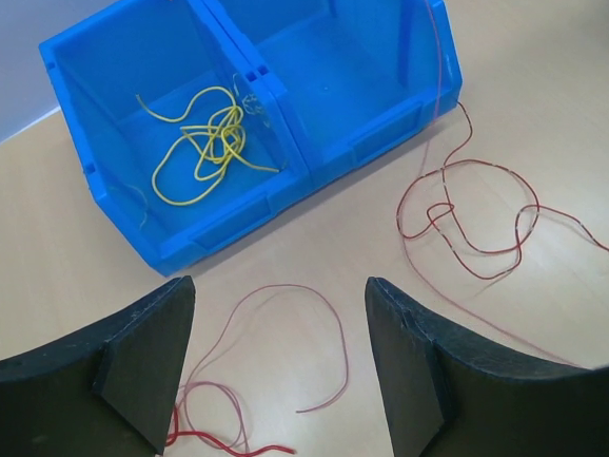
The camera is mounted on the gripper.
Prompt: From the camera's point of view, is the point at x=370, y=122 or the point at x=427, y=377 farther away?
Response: The point at x=370, y=122.

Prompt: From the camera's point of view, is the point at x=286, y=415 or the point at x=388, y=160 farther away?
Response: The point at x=388, y=160.

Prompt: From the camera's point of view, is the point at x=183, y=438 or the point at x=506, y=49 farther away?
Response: The point at x=506, y=49.

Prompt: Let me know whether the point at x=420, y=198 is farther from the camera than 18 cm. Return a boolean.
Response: True

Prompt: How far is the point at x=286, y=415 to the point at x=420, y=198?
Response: 21.7 cm.

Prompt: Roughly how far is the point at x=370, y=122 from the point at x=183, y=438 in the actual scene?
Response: 29.9 cm.

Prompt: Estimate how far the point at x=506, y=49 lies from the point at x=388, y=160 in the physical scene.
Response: 17.9 cm.

